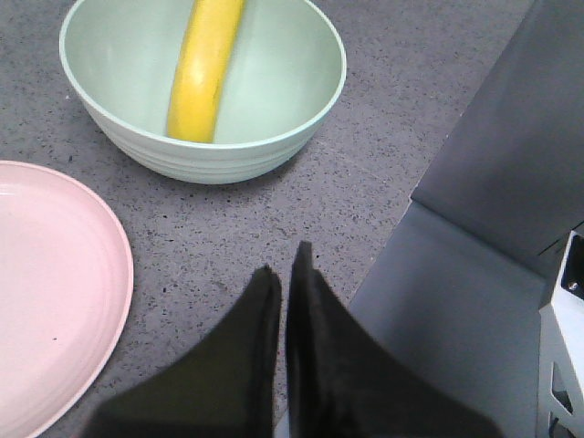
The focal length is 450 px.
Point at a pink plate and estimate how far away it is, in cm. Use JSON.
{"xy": [50, 292], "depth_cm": 29.2}
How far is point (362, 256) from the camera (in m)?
0.35
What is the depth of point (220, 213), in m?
0.35
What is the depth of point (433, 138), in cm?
43.8
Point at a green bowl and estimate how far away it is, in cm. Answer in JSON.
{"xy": [219, 160], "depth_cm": 27.5}
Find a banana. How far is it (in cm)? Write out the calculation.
Location: (204, 68)
Edge pixels: (178, 62), (225, 73)
Span in pixels = √((225 − 178)² + (73 − 62)²) = 48 px
Real span ≈ 3.7 cm
Depth = focal length × real span ÷ span in pixels = 450 × 3.7 ÷ 48 = 34.7 cm
